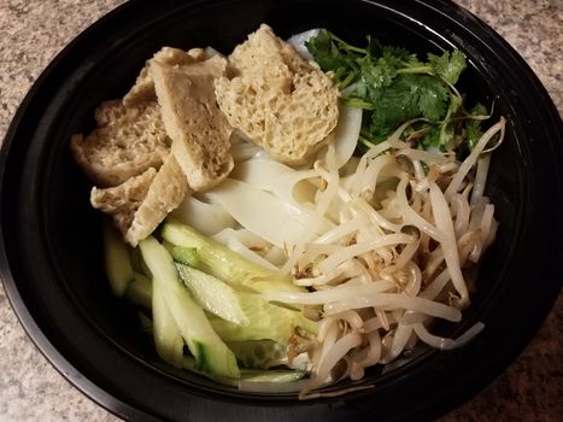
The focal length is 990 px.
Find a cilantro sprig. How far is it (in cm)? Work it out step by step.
Position in the image: (400, 89)
Opposite edges: (306, 44), (478, 128)
Apparent size = √((478 − 306)² + (128 − 44)²) = 191 px
True size ≈ 6.7 cm
Distance = focal length × true size ÷ apparent size = 990 × 6.7 ÷ 191 = 34.7 cm
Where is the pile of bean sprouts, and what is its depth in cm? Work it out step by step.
Position in the image: (391, 253)
Opposite edges: (304, 396), (502, 118)
Apparent size = √((502 − 304)² + (396 − 118)²) = 341 px
True size ≈ 10.9 cm
Distance = focal length × true size ÷ apparent size = 990 × 10.9 ÷ 341 = 31.6 cm
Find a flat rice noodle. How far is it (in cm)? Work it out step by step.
Position in the image: (267, 212)
Opposite edges: (209, 191), (324, 230)
Apparent size = √((324 − 209)² + (230 − 191)²) = 121 px
True size ≈ 4.2 cm
Distance = focal length × true size ÷ apparent size = 990 × 4.2 ÷ 121 = 34.4 cm
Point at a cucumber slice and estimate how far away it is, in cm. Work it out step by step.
Position in the image: (227, 262)
Opposite edges: (163, 228), (305, 291)
Apparent size = √((305 − 163)² + (291 − 228)²) = 155 px
True size ≈ 5.1 cm
Distance = focal length × true size ÷ apparent size = 990 × 5.1 ÷ 155 = 32.6 cm
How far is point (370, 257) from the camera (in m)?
0.32
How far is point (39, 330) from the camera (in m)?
0.29
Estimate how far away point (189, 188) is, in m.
0.34
